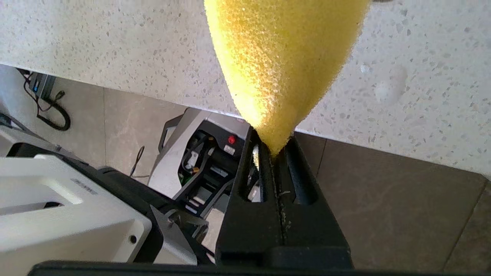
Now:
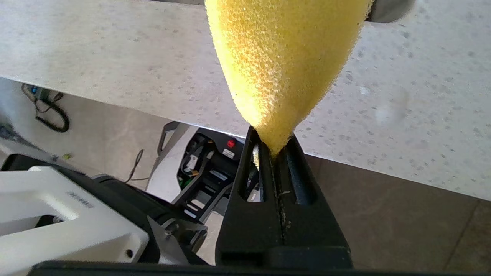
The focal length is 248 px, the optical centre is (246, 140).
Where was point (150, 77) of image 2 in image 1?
[155, 61]
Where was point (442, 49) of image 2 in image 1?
[439, 26]
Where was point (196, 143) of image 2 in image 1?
[197, 139]
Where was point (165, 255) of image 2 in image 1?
[168, 240]
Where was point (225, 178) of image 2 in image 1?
[226, 174]
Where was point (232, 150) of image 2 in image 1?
[233, 147]
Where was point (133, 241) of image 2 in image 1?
[137, 227]
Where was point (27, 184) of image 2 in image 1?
[32, 169]
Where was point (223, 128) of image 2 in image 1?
[226, 110]
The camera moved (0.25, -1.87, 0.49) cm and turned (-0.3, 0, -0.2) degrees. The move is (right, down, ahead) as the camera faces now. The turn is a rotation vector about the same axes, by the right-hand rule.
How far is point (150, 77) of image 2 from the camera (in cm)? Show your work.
Match in image 1: (155, 61)
Lens distortion: small
Without the rotation = (155, 61) rotated by (0.3, 0, 0.2) degrees = (155, 59)
Disparity in y = 59 - 77 = -18 px
Pixels from centre = 59 - 140 = -81 px
Depth = (focal length * move down - pixels from centre * move ahead) / disparity = (248 * (-1.87) - (-81) * 0.49) / (-18) = (-463.76 - (-39.69)) / (-18) = -424.07 / (-18) = 23.6 cm
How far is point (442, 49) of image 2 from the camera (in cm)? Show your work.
Match in image 1: (439, 26)
Lens distortion: small
Without the rotation = (439, 26) rotated by (0.3, 0, 0.2) degrees = (440, 25)
Disparity in y = 25 - 49 = -24 px
Pixels from centre = 25 - 140 = -115 px
Depth = (focal length * move down - pixels from centre * move ahead) / disparity = (248 * (-1.87) - (-115) * 0.49) / (-24) = (-463.76 - (-56.35)) / (-24) = -407.41 / (-24) = 17.0 cm
